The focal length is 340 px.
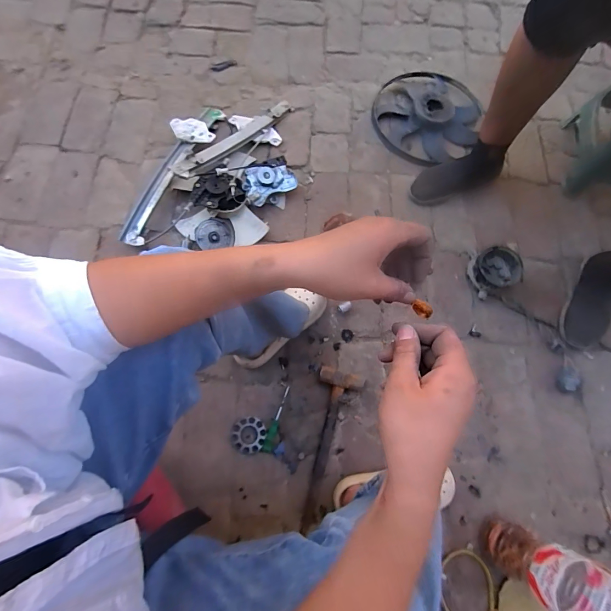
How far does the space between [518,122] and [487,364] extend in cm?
56.5

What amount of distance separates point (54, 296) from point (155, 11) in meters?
1.33

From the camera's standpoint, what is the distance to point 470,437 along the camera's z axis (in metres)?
0.77

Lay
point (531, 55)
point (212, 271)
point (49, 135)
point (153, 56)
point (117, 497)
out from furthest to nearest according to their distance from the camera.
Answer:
point (153, 56), point (49, 135), point (531, 55), point (117, 497), point (212, 271)

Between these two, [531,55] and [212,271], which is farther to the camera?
[531,55]

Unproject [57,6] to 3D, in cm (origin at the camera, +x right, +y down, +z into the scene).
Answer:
(-83.4, -100.4, 114.9)

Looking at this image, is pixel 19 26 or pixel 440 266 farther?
pixel 19 26

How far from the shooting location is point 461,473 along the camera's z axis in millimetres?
751

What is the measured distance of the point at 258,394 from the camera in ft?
2.61

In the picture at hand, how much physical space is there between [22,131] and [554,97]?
154.6 centimetres

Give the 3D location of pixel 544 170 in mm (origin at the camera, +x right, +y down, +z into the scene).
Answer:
(733, -414, 1046)

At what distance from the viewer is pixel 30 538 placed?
21.7cm

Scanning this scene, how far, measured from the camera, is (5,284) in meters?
0.26

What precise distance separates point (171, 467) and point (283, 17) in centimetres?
138.2

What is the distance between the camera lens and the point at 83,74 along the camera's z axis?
107.6 centimetres

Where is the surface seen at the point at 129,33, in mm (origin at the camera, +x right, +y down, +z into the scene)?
(-565, -875, 1099)

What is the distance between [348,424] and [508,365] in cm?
42.1

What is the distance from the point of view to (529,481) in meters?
0.76

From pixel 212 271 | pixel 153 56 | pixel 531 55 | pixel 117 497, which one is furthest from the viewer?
pixel 153 56

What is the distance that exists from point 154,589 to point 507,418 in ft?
2.54

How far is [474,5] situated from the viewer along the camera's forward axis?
116.5 centimetres

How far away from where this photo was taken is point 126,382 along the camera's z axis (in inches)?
14.36

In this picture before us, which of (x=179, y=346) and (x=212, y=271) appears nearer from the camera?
(x=212, y=271)
